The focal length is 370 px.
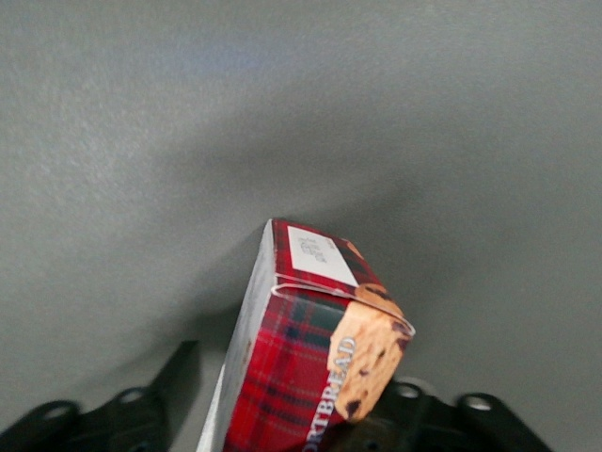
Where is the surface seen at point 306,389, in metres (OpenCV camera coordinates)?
(0.001, 0.038, 0.088)

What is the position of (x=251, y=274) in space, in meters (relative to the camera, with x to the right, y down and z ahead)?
(-0.021, 0.018, 0.149)

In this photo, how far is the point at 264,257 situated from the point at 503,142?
0.382 ft

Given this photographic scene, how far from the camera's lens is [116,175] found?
13.0 centimetres

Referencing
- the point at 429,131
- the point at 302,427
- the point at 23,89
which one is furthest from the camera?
the point at 429,131

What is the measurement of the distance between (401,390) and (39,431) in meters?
0.099

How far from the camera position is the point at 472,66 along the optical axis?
0.486 feet

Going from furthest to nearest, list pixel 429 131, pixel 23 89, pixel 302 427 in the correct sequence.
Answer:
pixel 429 131
pixel 23 89
pixel 302 427

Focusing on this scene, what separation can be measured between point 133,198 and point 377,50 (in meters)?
0.107

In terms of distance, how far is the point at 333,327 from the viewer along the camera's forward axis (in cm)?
8.6

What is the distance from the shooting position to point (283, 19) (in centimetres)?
12.9

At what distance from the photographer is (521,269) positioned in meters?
0.177

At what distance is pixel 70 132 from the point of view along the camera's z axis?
0.124 m

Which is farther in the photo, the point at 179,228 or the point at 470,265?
the point at 470,265

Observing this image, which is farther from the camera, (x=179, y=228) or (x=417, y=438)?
(x=179, y=228)

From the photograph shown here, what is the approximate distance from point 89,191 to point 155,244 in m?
0.029

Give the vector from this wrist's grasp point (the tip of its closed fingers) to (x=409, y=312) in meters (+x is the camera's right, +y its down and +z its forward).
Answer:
(0.062, -0.014, 0.007)

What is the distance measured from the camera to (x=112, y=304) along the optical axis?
0.141 m

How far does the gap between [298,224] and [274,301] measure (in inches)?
2.59

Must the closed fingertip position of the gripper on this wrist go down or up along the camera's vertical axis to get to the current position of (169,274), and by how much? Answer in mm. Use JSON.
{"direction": "up", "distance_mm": 35}

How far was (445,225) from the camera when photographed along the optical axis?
163 mm

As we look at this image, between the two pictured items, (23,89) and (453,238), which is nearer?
(23,89)

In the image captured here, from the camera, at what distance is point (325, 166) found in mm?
145

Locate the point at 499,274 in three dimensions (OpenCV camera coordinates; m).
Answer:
(0.095, 0.021, 0.175)

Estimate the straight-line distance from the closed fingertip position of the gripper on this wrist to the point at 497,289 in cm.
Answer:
11.0

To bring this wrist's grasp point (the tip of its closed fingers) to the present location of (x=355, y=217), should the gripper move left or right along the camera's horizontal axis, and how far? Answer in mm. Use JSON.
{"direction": "right", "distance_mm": 34}
